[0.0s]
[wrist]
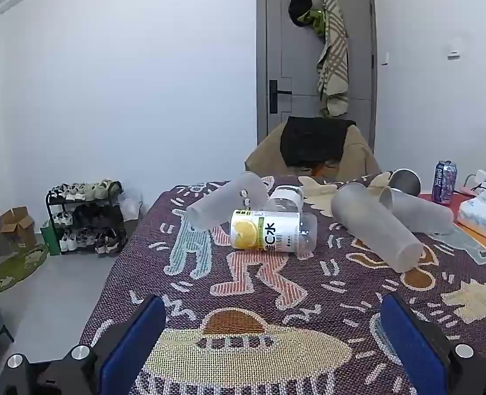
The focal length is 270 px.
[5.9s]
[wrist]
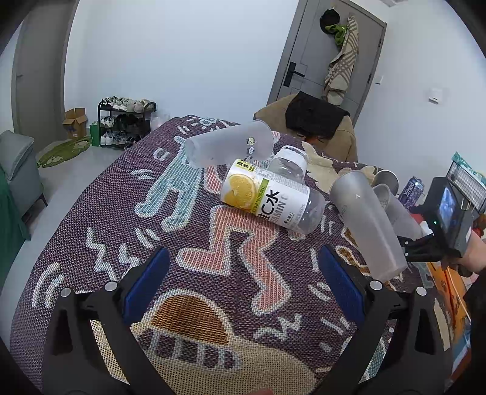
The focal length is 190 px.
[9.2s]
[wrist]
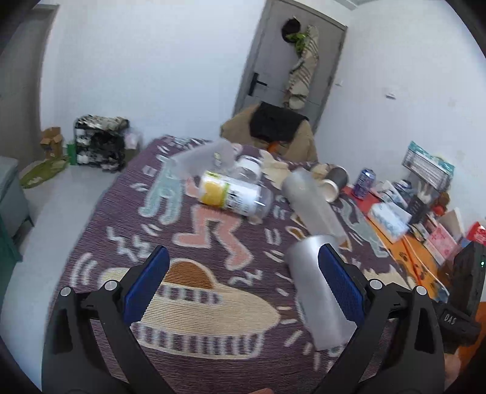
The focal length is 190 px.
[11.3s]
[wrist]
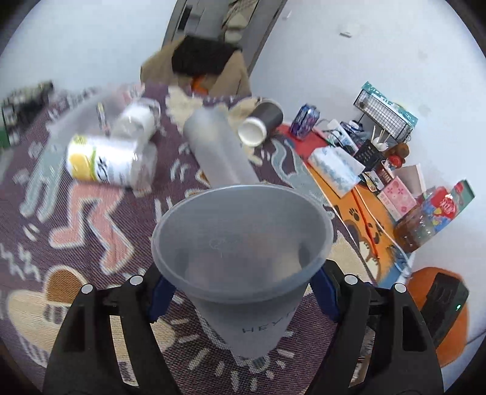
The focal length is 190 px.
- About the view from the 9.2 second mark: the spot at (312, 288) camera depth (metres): 0.21
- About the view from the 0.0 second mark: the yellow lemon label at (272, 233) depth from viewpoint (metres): 0.40
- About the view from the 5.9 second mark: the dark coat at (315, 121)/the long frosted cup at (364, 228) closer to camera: long frosted cup
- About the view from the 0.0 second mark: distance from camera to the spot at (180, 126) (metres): 1.82
